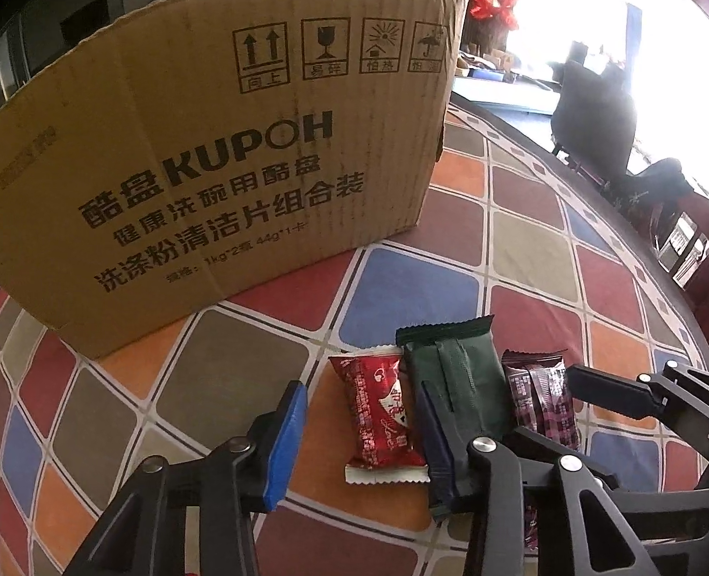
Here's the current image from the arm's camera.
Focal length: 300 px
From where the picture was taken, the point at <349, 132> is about 4 in away.
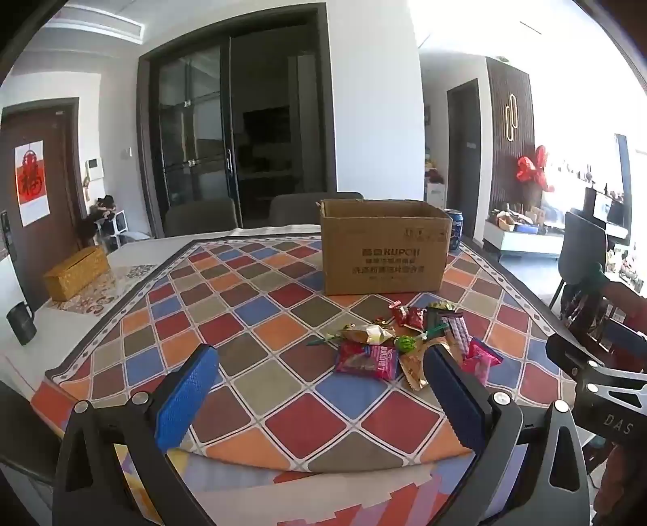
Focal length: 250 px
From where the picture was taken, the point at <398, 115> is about 51 in away.
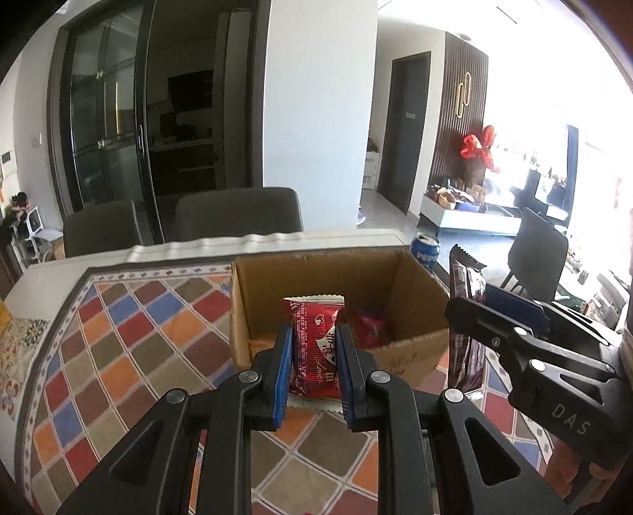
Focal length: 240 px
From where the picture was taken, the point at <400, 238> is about 27 in away.
